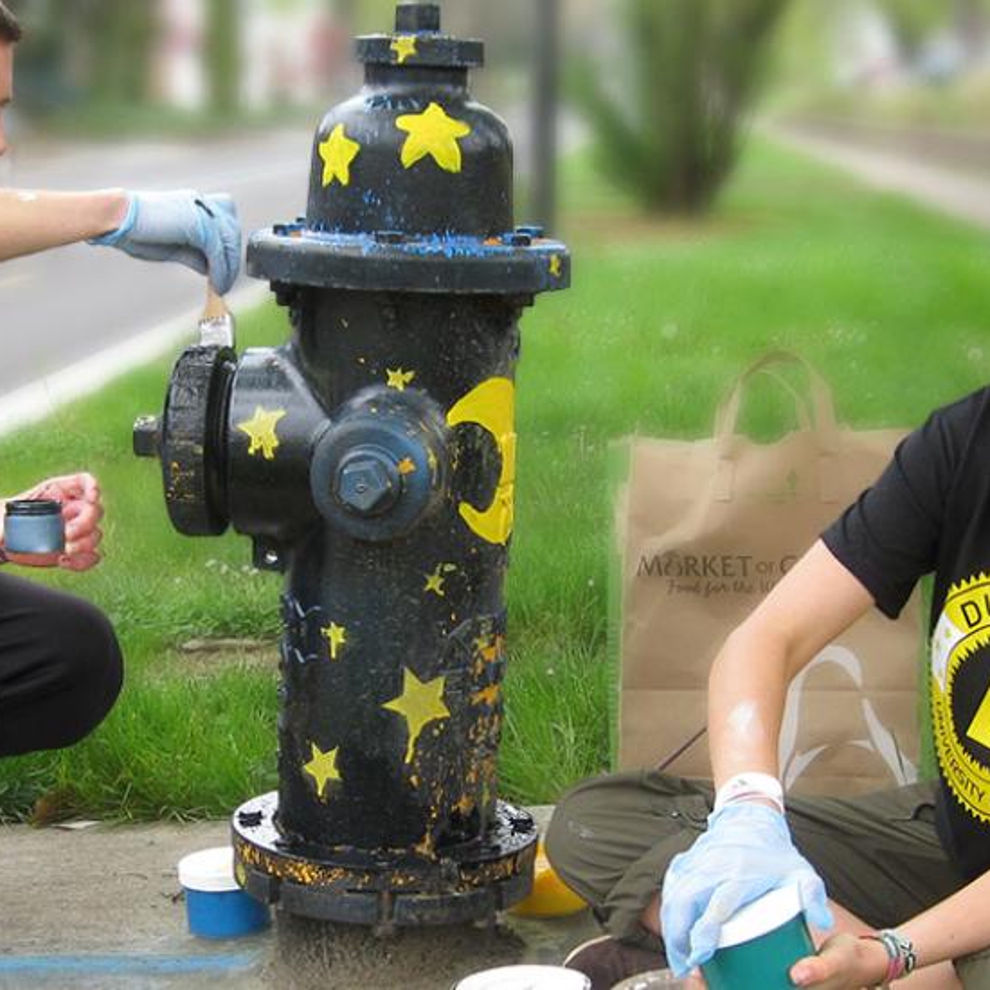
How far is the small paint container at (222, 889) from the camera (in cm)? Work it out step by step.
Opposite edges: (222, 846), (222, 940)
Physical size: about 12.3 cm
Apparent size = 940 - 846 = 94 px
Focal length: about 2260 px
Depth = focal length * physical size / apparent size = 2260 * 12.3 / 94 = 295.7 cm
